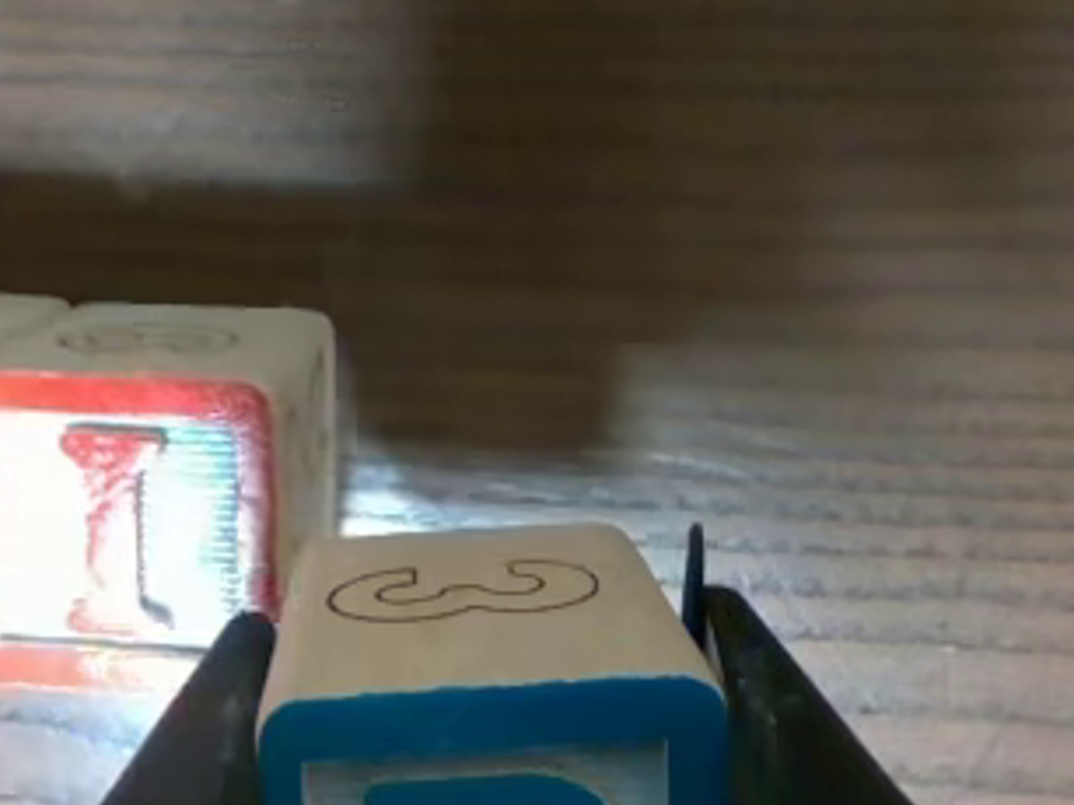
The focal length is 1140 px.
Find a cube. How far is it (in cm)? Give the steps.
Position in the image: (495, 698)
Edges: (260, 728), (725, 728)
Apparent size = 725 − 260 = 465 px
True size ≈ 3.0 cm
Distance = focal length × true size ÷ apparent size = 1140 × 3.0 ÷ 465 = 7.4 cm
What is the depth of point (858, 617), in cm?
12.9
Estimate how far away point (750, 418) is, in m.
0.126
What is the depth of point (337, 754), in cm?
7.2
